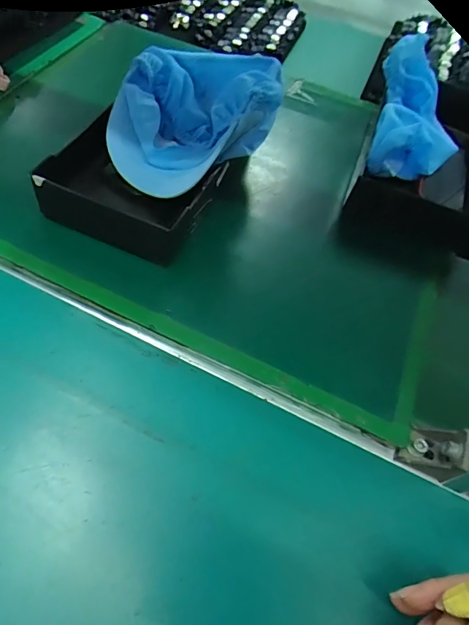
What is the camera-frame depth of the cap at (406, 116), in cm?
52.6
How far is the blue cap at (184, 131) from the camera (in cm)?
49.2
